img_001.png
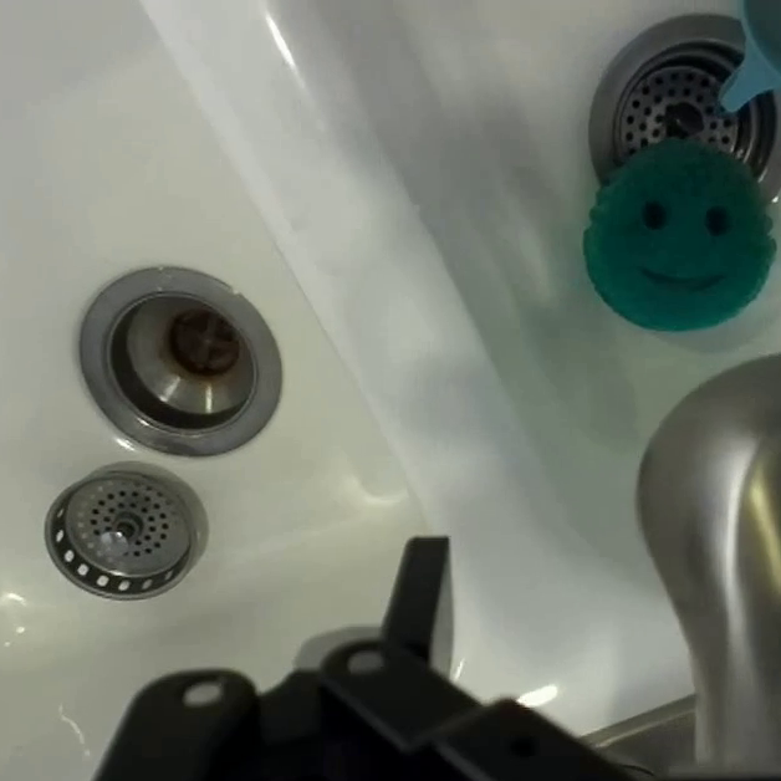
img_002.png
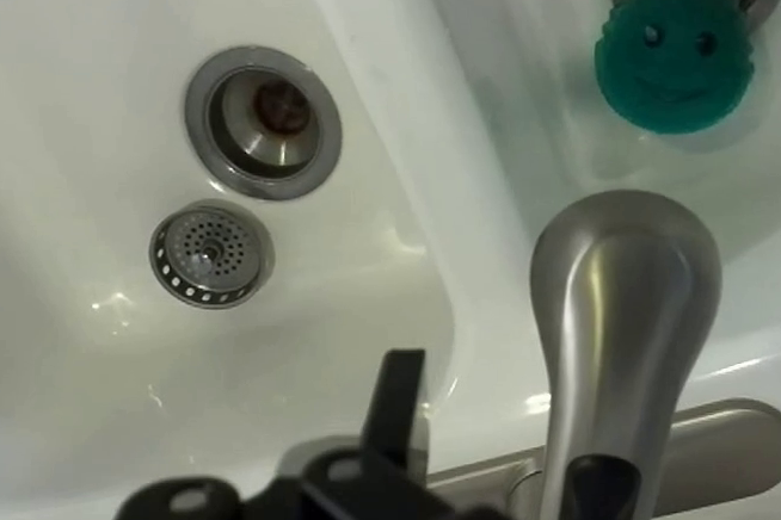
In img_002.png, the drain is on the left.
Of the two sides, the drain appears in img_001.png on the right.
